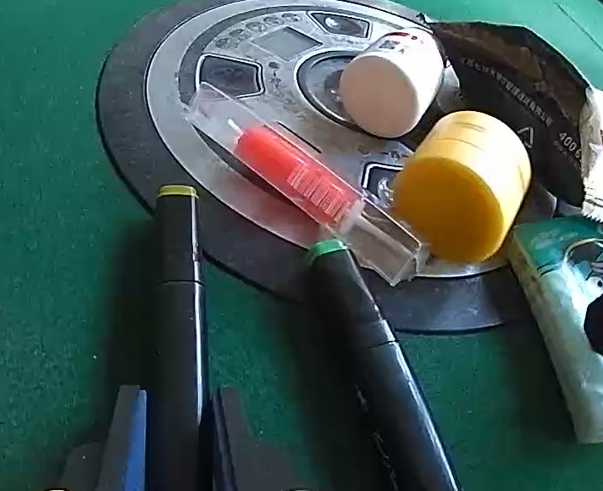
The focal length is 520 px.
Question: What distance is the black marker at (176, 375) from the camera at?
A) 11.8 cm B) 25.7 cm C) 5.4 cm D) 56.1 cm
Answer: A

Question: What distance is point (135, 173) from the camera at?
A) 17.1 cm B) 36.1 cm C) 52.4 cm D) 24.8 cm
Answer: A

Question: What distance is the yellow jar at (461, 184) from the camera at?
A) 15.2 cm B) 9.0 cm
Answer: A

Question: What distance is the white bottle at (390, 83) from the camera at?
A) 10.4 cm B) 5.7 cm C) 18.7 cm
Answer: C

